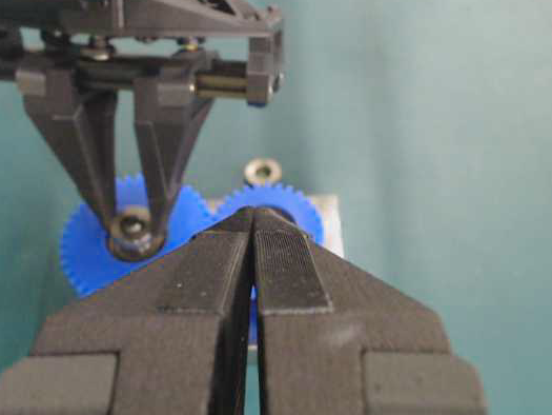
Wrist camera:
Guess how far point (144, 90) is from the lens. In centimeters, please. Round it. 25 cm
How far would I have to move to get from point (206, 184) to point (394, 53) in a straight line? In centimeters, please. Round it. 17 cm
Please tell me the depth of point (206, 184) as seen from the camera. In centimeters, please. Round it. 41 cm
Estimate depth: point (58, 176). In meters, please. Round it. 0.42 m
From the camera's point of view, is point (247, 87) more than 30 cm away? no
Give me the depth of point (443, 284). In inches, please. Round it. 14 in
